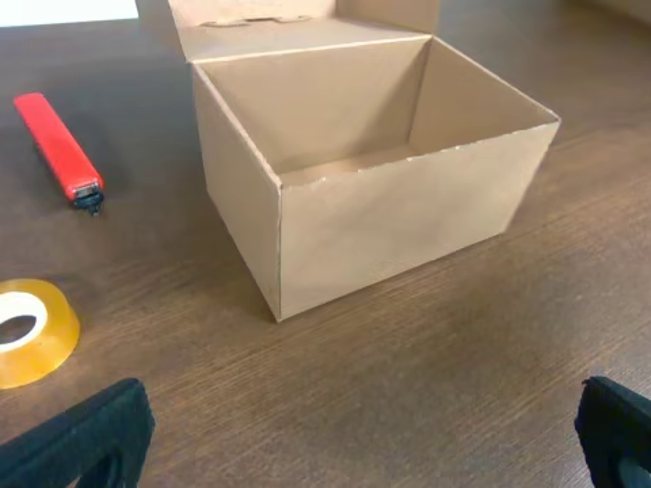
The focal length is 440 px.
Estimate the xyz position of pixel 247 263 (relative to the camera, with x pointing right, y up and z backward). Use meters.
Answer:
(-0.050, -0.013, -0.292)

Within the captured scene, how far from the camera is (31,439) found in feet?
0.234

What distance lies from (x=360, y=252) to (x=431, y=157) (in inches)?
2.66

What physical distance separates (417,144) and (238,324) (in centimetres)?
23.2

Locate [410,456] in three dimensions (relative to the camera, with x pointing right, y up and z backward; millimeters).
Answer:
(43, -107, -217)

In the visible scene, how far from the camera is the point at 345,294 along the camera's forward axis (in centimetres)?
28.4

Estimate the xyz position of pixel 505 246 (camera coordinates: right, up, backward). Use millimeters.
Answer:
(138, -2, -326)

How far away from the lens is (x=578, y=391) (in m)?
0.246

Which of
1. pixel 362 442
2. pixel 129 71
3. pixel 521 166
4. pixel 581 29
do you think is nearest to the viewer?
pixel 362 442

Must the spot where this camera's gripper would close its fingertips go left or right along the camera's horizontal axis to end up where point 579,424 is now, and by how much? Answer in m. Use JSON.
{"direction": "right", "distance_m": 0.048}

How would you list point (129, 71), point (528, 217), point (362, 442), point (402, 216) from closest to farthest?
point (362, 442)
point (402, 216)
point (528, 217)
point (129, 71)

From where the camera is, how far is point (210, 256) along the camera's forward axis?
0.979 ft

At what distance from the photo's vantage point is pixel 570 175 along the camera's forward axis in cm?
39.9

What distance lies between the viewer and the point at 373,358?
254 mm

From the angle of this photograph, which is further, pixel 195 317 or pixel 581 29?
pixel 581 29

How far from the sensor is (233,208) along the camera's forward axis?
0.282 m

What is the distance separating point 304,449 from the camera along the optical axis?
0.713 feet

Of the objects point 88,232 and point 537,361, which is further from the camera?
point 88,232

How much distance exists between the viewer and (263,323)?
0.266 metres

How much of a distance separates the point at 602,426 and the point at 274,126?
0.957 feet

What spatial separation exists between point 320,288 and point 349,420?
75 mm

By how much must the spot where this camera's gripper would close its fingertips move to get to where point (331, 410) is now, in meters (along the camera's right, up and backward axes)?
(-0.005, -0.053, -0.137)

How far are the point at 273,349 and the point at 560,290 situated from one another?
20.4 centimetres

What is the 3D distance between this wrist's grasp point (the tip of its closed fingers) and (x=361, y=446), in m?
0.142

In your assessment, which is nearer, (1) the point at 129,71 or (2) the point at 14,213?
(2) the point at 14,213

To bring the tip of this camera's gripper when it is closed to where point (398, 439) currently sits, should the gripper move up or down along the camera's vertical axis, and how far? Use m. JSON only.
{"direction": "down", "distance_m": 0.067}

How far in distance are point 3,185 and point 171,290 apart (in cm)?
15.9
